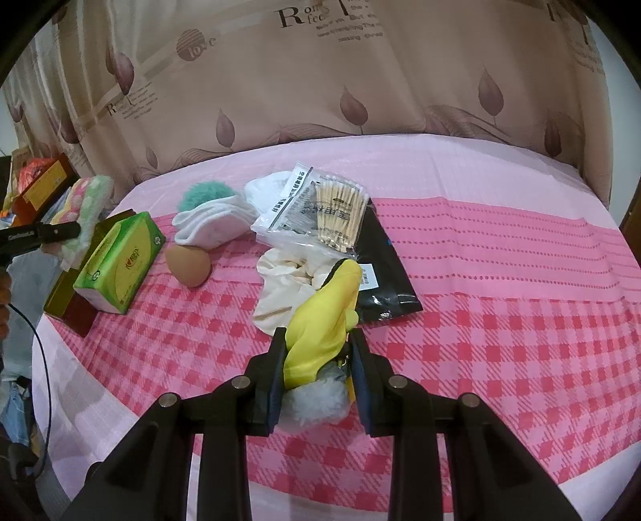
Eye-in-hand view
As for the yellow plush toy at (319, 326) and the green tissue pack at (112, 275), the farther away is the green tissue pack.
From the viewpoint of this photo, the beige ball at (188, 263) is 22.1 centimeters away.
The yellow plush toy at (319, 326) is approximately 2.5 centimeters in width.
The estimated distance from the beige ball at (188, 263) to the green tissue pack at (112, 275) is 11.7 centimeters.
